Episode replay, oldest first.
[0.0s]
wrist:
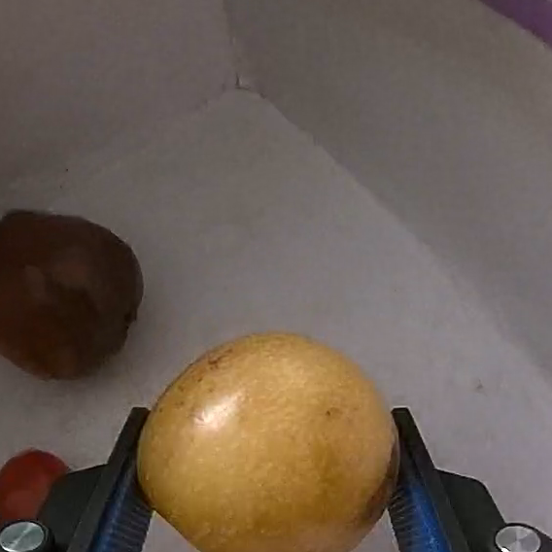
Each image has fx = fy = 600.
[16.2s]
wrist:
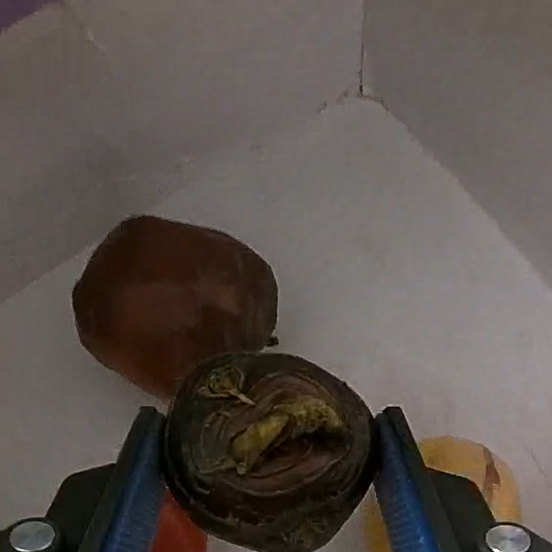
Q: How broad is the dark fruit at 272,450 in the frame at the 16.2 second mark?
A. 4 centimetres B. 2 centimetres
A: A.
